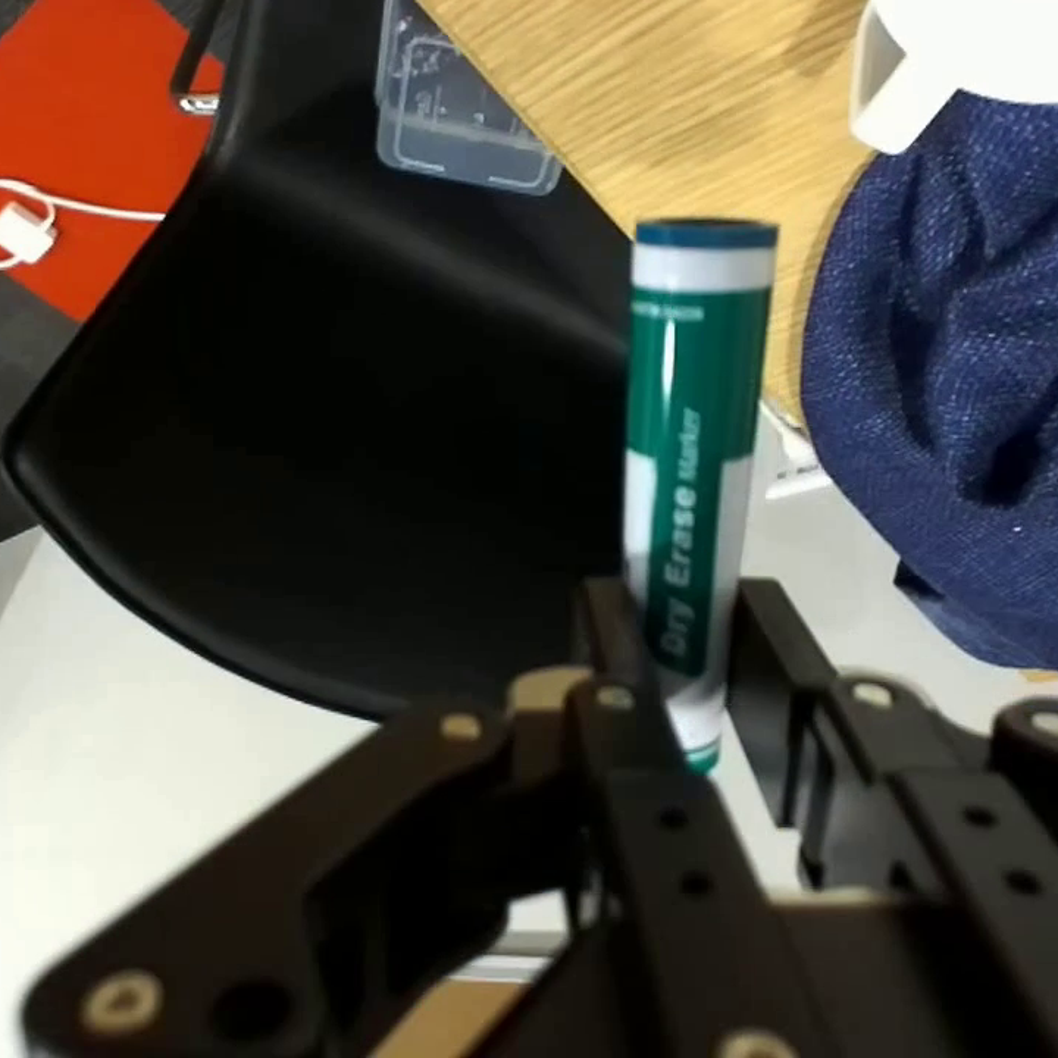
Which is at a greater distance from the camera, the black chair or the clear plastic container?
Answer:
the black chair
